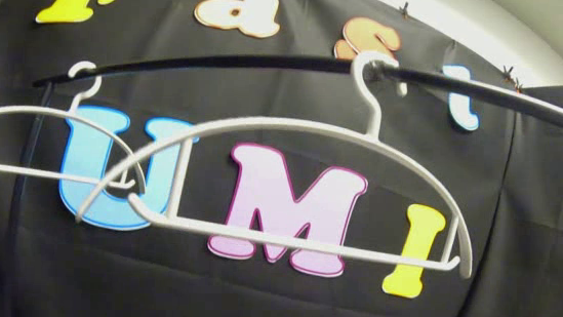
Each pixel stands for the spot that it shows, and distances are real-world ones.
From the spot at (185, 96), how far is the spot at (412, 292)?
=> 89.5 cm
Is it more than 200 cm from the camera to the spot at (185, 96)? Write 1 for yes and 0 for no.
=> 0
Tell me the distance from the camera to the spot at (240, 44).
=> 84.5 cm
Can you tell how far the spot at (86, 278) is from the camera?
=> 63.3 cm
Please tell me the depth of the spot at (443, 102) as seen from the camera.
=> 100.0 cm
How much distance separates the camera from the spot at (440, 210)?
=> 94.2 cm
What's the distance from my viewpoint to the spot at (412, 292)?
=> 86.8 cm
